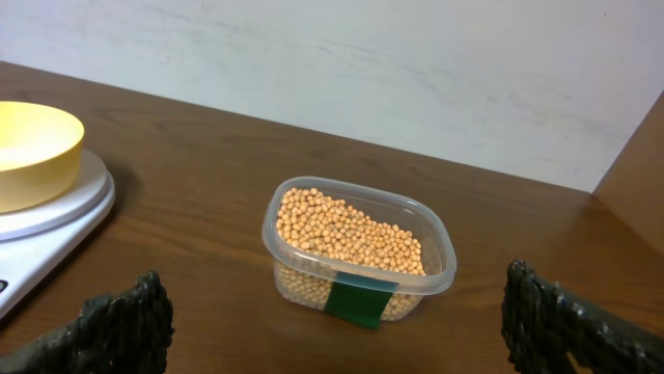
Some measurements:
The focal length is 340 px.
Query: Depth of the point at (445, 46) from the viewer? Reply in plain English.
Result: Depth: 54.4 cm.
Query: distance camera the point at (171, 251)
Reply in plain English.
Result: Estimated at 30.8 cm.
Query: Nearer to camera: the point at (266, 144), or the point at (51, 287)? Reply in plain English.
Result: The point at (51, 287) is closer to the camera.
